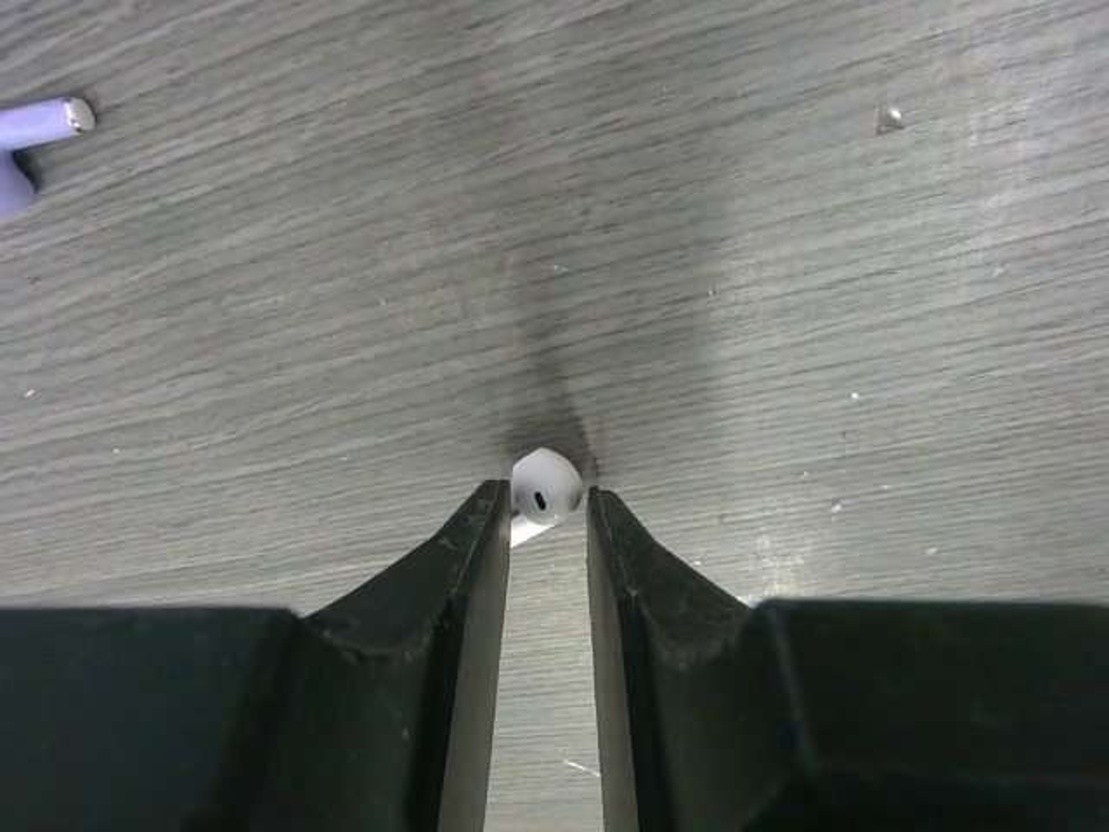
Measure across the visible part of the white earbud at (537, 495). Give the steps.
Actual size ≈ 1.7 cm
Endpoints: (519, 460), (553, 526)
Size in pixels = sqrt((553 - 519)^2 + (526 - 460)^2) = 74 px
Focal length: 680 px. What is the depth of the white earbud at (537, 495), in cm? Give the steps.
Depth = focal length * actual size / size in pixels = 680 * 1.7 / 74 = 15.6 cm
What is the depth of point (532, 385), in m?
0.14
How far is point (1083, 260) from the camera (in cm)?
11.6
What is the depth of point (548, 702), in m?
0.20
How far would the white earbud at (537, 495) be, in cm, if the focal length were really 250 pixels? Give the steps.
Depth = focal length * actual size / size in pixels = 250 * 1.7 / 74 = 5.7 cm
